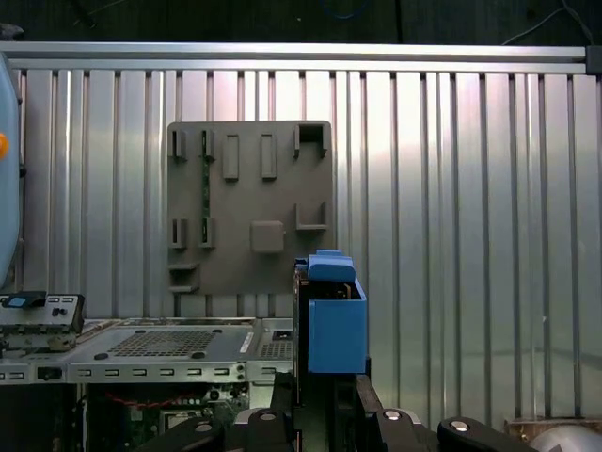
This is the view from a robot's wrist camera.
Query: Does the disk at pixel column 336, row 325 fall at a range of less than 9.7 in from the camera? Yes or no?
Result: yes
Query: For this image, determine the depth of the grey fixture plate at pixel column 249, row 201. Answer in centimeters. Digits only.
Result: 46.5
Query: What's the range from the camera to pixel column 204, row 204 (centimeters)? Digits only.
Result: 45.4
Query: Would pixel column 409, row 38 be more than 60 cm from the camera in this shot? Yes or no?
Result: yes
